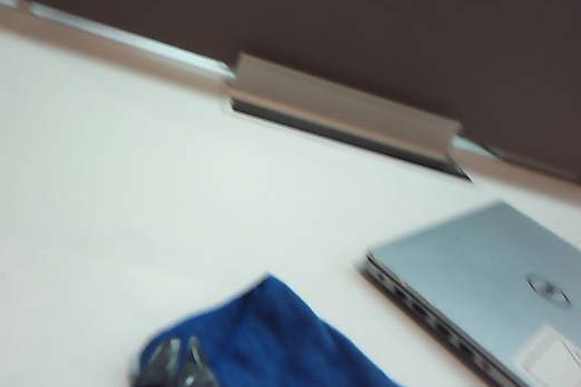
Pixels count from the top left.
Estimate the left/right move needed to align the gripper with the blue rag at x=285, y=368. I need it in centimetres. 4.0 centimetres right
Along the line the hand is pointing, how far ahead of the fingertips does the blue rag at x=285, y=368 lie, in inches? 5.7 inches
